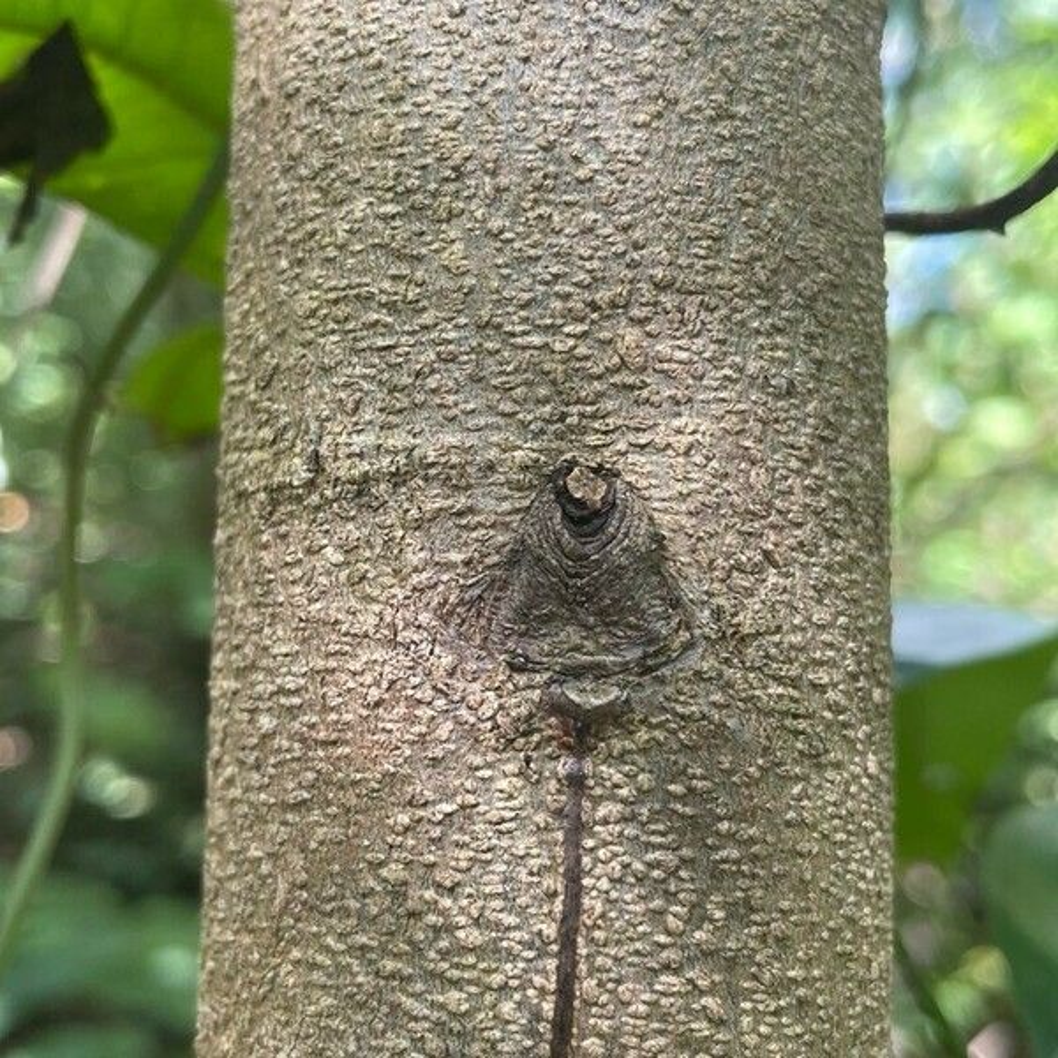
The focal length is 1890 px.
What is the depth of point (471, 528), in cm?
30.0
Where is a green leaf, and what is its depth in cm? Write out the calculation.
Location: (180, 383)
Endpoints: (159, 429), (208, 325)
Span in pixels = √((208 − 159)² + (429 − 325)²) = 115 px
Physical span ≈ 3.5 cm
Depth = focal length × physical span / span in pixels = 1890 × 3.5 / 115 = 57.5 cm
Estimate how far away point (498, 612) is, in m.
0.298
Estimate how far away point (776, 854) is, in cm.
30.0
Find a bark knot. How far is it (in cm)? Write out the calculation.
Location: (581, 582)
Endpoints: (522, 667), (640, 496)
Span in pixels = √((640 − 522)² + (667 − 496)²) = 208 px
Physical span ≈ 3.3 cm
Depth = focal length × physical span / span in pixels = 1890 × 3.3 / 208 = 30.0 cm
